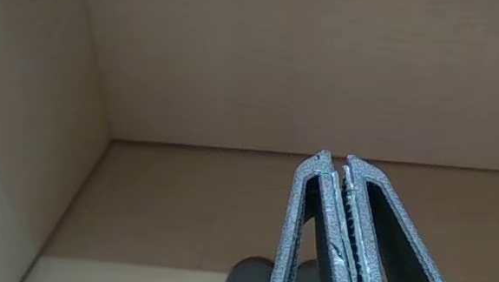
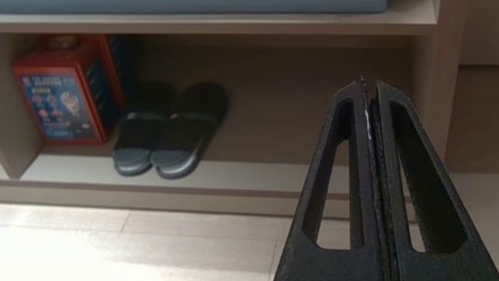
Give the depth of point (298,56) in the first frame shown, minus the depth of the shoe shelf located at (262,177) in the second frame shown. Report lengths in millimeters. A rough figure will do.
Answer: 201 mm.
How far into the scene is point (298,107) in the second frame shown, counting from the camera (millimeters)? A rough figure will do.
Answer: 1115 mm.
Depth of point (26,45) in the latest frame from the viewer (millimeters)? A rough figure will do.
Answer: 1065 mm.
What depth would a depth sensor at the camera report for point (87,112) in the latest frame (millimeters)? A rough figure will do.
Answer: 1066 mm.
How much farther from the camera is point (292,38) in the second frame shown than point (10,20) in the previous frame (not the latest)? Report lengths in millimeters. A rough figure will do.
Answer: 334 mm.
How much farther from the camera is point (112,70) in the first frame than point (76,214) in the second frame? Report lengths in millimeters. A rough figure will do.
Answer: 205 mm.
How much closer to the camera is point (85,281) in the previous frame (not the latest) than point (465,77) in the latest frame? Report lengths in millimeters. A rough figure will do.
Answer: 190 mm.
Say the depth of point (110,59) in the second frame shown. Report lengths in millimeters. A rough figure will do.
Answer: 1112 mm.
